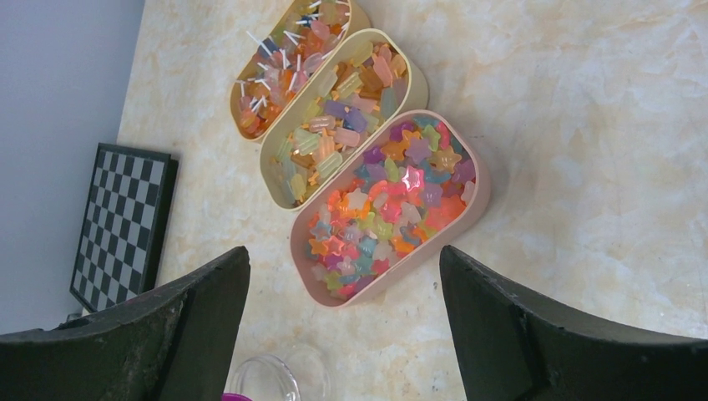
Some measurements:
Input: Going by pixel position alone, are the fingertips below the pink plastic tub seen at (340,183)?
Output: yes
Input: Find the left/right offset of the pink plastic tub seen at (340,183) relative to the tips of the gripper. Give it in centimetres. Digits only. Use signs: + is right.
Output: -0.8
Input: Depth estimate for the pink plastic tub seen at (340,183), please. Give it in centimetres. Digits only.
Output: 33.2
